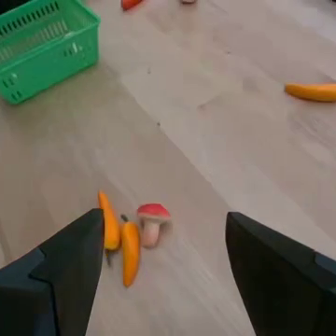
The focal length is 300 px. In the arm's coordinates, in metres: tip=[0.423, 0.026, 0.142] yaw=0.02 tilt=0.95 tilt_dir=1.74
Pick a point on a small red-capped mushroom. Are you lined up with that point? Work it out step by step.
Small red-capped mushroom: pixel (152, 222)
Going straight down, the gripper lands at: (193, 297)
Gap right in the image ≈ -0.028 m
Gap up in the image ≈ 0.057 m
Image right, in the arm's axes = (cos(yaw), sin(yaw)) = (cos(0.02), sin(0.02)) = (1.000, 0.020)
Image up, in the arm's axes = (-sin(yaw), cos(yaw)) = (-0.020, 1.000)
Move = gap right × image right + gap up × image up = -0.028 × (1.000, 0.020) + 0.057 × (-0.020, 1.000) = (-0.029, 0.056) m
Goal = tip + move = (0.423, 0.026) + (-0.029, 0.056) = (0.394, 0.082) m
Length of the move = √((-0.029)² + 0.056²) = 0.063 m
Lined up (within 0.02 m)? 0.063 ≥ 0.02, so no
